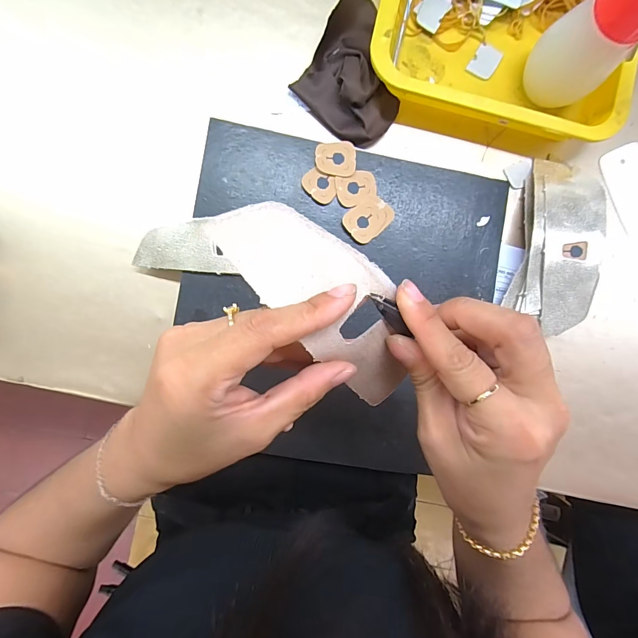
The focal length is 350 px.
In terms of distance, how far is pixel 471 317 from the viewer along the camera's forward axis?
6.16 inches

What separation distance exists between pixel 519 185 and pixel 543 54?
11.9cm

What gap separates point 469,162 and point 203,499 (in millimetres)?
456

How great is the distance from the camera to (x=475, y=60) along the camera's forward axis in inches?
14.22

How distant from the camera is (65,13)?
1.099 ft

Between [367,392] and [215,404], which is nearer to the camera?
[215,404]

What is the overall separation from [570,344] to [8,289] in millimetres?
576

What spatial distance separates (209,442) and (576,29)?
17.45 inches

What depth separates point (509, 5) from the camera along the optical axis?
34.8cm

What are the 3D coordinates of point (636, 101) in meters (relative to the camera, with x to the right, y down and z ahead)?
(0.345, -0.237, 0.380)

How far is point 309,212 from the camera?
1.101 feet

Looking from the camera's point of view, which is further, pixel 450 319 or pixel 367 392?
pixel 367 392

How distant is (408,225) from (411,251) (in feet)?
0.084

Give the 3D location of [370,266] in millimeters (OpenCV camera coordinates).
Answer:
(24, -24, 163)

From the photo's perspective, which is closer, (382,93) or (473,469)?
(473,469)

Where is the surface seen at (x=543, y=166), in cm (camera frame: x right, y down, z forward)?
(23.5, -16.0, 36.5)

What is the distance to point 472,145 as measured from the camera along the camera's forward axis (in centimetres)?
36.9

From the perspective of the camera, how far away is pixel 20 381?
1.112 feet

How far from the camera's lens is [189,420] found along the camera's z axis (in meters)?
0.145

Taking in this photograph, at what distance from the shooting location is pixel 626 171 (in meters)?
0.376

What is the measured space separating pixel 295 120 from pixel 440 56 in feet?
0.537

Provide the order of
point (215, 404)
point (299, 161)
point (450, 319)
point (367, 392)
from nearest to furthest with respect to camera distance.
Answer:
point (215, 404)
point (450, 319)
point (367, 392)
point (299, 161)

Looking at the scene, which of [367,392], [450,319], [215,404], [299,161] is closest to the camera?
[215,404]
